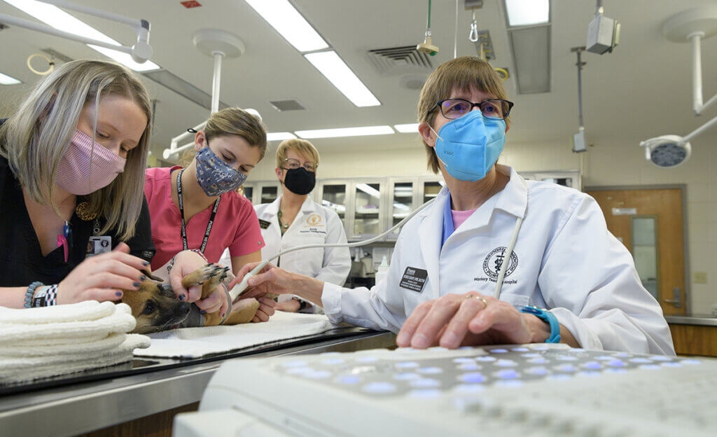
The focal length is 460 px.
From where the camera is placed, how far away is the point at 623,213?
5699mm

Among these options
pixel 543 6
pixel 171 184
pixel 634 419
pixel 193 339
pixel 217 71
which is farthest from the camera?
pixel 217 71

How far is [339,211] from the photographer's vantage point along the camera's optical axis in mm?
6402

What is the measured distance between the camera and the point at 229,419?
30 cm

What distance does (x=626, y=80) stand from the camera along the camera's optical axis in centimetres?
405

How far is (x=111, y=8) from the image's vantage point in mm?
3324

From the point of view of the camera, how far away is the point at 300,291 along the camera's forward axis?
1427 mm

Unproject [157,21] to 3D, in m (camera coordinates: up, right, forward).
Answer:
(1.48, -1.51, 3.41)

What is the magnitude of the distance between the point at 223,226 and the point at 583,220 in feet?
3.99

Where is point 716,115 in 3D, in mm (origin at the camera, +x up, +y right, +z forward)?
(1071, 3713, 4723)

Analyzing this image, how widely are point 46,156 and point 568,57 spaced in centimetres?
378

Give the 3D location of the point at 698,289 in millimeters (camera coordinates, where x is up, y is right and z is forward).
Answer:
(-823, 3938, 5277)

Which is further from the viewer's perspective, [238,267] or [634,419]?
[238,267]

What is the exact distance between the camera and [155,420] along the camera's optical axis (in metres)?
0.63

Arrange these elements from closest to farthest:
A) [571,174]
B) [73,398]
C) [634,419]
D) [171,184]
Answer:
[634,419]
[73,398]
[171,184]
[571,174]

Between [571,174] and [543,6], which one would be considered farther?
[571,174]

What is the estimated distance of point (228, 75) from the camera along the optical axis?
428cm

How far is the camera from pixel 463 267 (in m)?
1.18

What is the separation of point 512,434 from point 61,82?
3.91 feet

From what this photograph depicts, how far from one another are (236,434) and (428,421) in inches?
5.0

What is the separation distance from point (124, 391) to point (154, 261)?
3.40 feet

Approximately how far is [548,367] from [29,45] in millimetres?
4873

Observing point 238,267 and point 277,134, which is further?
point 277,134
